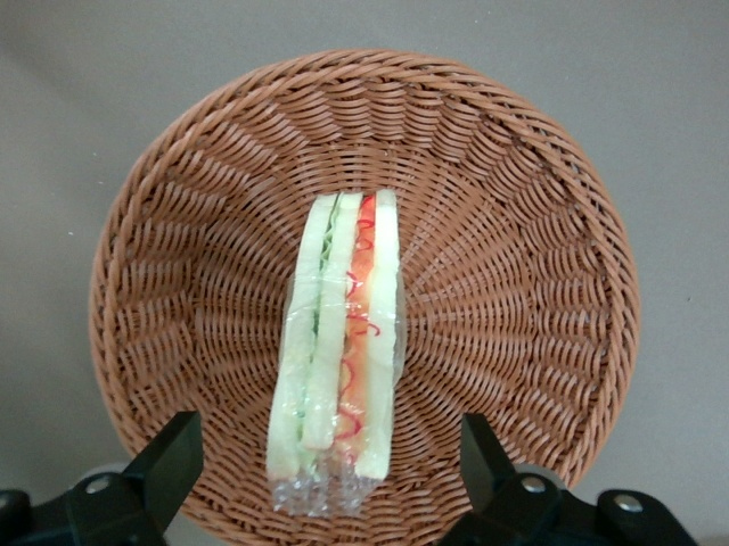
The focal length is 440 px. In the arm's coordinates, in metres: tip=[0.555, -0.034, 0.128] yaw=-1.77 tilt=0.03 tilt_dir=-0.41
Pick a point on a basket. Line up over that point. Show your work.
Basket: at (513, 262)
Where the gripper would land: (336, 408)
Error right in the image ≈ 0.103 m
Error up in the image ≈ 0.046 m
Image right, in the arm's axes = (cos(yaw), sin(yaw)) = (cos(-1.77), sin(-1.77)) = (-0.198, -0.980)
Image up, in the arm's axes = (-sin(yaw), cos(yaw)) = (0.980, -0.198)
Move = error right × image right + error up × image up = 0.103 × (-0.198, -0.980) + 0.046 × (0.980, -0.198) = (0.025, -0.110) m
Target = tip + move = (0.555, -0.034) + (0.025, -0.110) = (0.580, -0.144) m
Length of the move = √(0.025² + (-0.110)²) = 0.113 m
Lined up to begin with (within 0.02 m)? 0.113 ≥ 0.02, so no
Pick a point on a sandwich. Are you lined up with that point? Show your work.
Sandwich: at (341, 354)
Where the gripper would land: (336, 408)
Error right in the image ≈ 0.002 m
Error up in the image ≈ 0.017 m
Image right, in the arm's axes = (cos(yaw), sin(yaw)) = (cos(-1.77), sin(-1.77)) = (-0.198, -0.980)
Image up, in the arm's axes = (-sin(yaw), cos(yaw)) = (0.980, -0.198)
Move = error right × image right + error up × image up = 0.002 × (-0.198, -0.980) + 0.017 × (0.980, -0.198) = (0.016, -0.005) m
Target = tip + move = (0.555, -0.034) + (0.016, -0.005) = (0.571, -0.039) m
Length of the move = √(0.016² + (-0.005)²) = 0.017 m
Lined up (within 0.02 m)? 0.017 < 0.02, so yes
